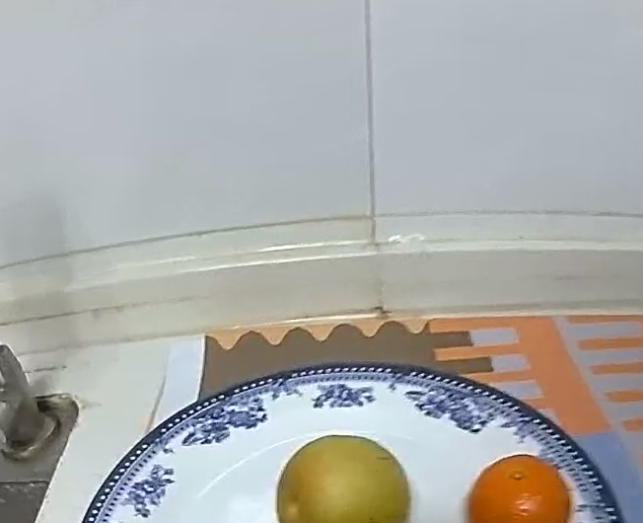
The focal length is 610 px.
nearest pick (the yellow pear at [342, 499], pixel [116, 452]): yellow pear at [342, 499]
sensor-to-blue-patterned plate at [594, 485] distance (cm): 21.5
pixel [301, 293] z-depth (cm): 37.8
camera range to pixel [179, 433] (cm): 27.1
depth reading for pixel [53, 75] (cm): 33.1
